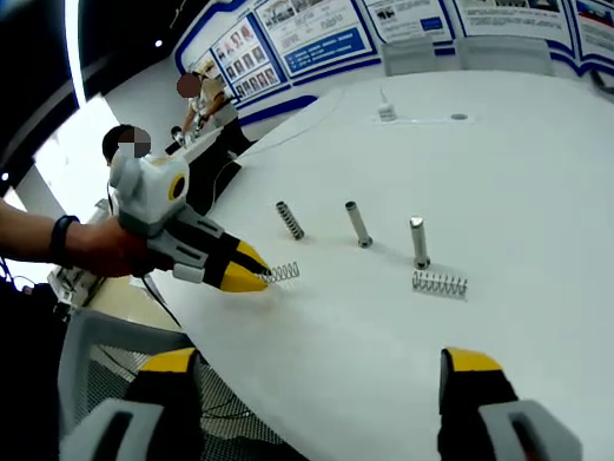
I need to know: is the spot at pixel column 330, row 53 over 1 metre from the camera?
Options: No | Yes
Yes
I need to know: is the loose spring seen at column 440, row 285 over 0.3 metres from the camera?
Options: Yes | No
No
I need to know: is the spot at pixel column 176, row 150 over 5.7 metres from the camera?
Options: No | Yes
No
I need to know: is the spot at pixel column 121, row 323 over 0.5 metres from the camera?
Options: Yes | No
No
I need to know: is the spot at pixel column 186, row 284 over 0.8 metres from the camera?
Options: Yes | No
No
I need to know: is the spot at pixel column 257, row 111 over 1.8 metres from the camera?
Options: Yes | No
Yes
